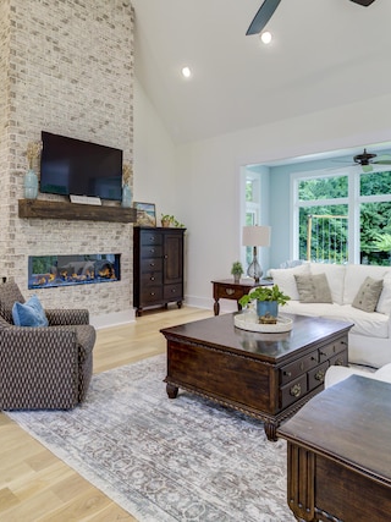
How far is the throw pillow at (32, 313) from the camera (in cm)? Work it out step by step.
Endpoints: (11, 313), (45, 313)
True span ~ 25.8 cm
Span in pixels = 45 - 11 = 34 px
Focal length ~ 380 px
Distance = focal length * true span / span in pixels = 380 * 25.8 / 34 = 288.4 cm
